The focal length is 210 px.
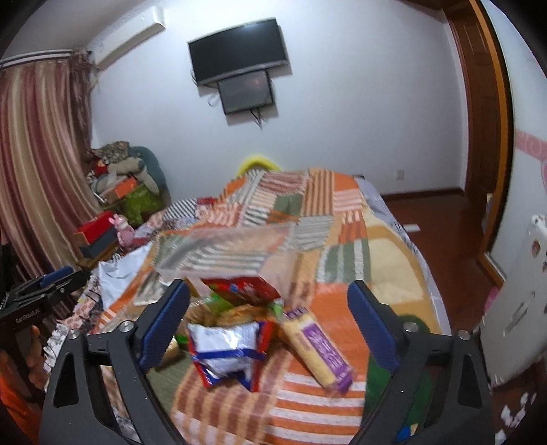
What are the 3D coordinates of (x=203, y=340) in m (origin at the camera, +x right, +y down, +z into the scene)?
(-0.075, 0.132, 0.214)

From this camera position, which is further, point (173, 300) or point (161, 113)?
point (161, 113)

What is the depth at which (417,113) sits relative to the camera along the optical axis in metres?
1.277

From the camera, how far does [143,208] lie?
1576 millimetres

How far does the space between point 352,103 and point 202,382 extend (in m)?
1.800

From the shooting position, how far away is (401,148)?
147.5 cm

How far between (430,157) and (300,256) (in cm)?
190.2

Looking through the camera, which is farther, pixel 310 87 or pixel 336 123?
pixel 336 123

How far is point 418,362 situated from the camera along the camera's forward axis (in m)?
0.046

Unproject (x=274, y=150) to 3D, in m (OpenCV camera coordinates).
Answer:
(0.059, -0.618, 1.628)

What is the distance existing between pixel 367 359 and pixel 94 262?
1.342m

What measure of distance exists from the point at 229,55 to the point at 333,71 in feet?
2.609

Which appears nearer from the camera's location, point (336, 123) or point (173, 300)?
point (173, 300)

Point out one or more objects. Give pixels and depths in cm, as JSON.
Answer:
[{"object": "white bag", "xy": [227, 346], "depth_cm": 20.6}]

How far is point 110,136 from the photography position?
1.615m

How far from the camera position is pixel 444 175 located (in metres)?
1.508

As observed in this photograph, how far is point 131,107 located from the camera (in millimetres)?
1472

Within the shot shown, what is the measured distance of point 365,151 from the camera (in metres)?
1.544
